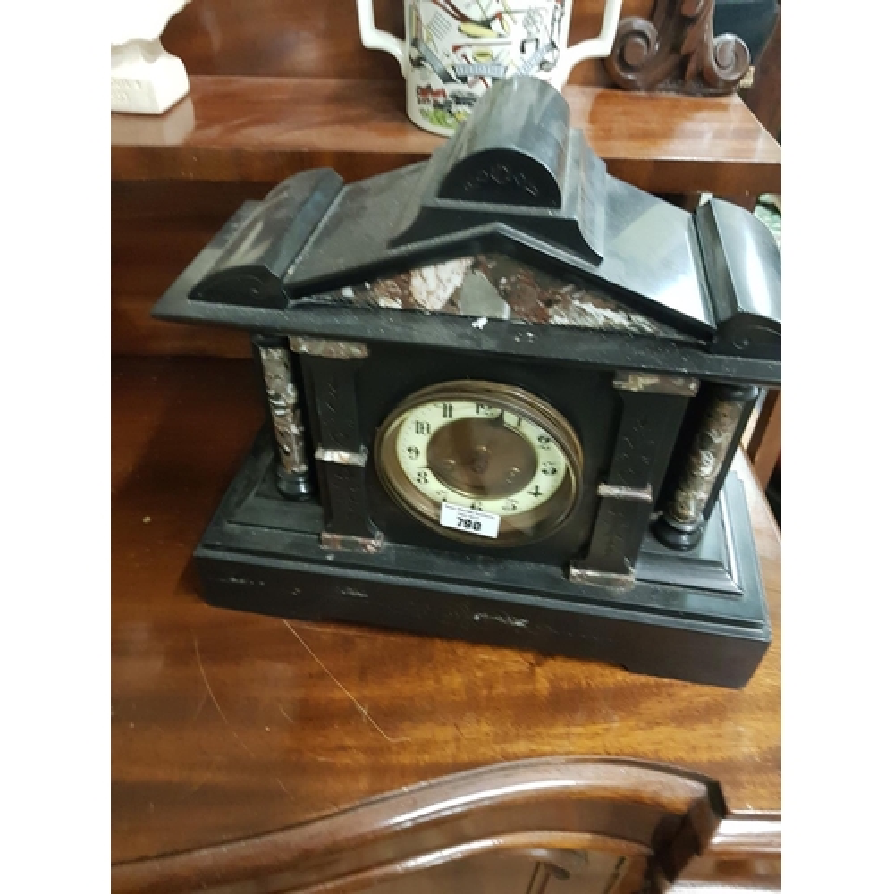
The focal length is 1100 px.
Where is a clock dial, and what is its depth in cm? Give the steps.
Position in the image: (481, 462)
Edge pixels: (378, 438), (578, 483)
Size in pixels = sqrt((578 - 378)**2 + (483 - 438)**2) = 205 px
Physical size ~ 14.2 cm
Depth = focal length * physical size / size in pixels = 1100 * 14.2 / 205 = 76.2 cm
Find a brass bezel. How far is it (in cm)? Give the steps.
Position in the image: (512, 404)
Edge pixels: (376, 438), (580, 480)
Size in pixels = sqrt((580 - 376)**2 + (480 - 438)**2) = 208 px
Physical size ~ 14.5 cm
Depth = focal length * physical size / size in pixels = 1100 * 14.5 / 208 = 76.7 cm
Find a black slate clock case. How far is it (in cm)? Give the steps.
Position in the image: (508, 320)
Edge pixels: (202, 251), (750, 524)
Size in pixels = sqrt((750 - 202)**2 + (524 - 251)**2) = 612 px
Physical size ~ 40.2 cm
Depth = focal length * physical size / size in pixels = 1100 * 40.2 / 612 = 72.3 cm
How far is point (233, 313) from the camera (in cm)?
69.7
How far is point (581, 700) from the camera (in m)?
0.80
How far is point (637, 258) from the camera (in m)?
0.68
